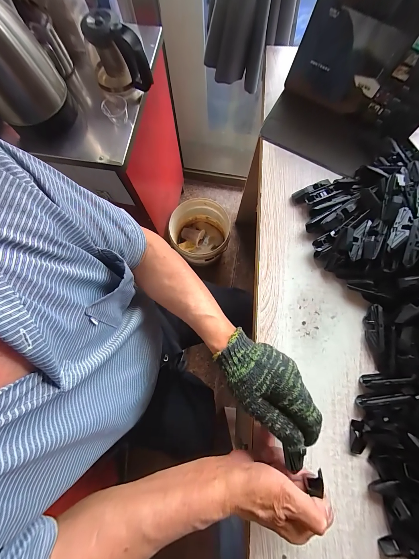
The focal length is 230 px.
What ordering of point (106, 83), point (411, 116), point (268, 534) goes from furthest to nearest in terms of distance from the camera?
1. point (106, 83)
2. point (411, 116)
3. point (268, 534)

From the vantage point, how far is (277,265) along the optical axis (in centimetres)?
39.1

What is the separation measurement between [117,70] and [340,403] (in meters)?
0.747

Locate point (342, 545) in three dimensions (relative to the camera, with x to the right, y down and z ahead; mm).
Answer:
(175, 350, 314)

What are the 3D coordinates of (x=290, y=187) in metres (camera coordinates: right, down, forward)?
(0.149, -0.170, 0.416)

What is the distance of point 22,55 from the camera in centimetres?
37.9

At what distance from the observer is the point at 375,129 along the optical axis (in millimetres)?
430

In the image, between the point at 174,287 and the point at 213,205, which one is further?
the point at 213,205

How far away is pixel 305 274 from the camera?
15.34 inches

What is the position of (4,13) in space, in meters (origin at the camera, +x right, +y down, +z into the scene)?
(-0.317, -0.412, 0.334)

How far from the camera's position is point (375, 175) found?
0.385m

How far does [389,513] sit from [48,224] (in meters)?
0.544

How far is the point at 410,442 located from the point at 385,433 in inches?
1.05

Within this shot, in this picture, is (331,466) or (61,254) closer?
(61,254)

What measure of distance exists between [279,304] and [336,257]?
11.8cm

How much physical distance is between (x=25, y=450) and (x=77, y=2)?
0.779 meters

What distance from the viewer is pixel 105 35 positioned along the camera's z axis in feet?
1.323

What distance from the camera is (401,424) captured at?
0.325 m

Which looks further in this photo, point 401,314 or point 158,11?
point 158,11

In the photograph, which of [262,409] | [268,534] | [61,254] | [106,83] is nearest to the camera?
[61,254]

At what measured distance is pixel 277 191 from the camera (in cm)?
42.0

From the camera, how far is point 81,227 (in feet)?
0.811

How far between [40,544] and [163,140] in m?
1.007
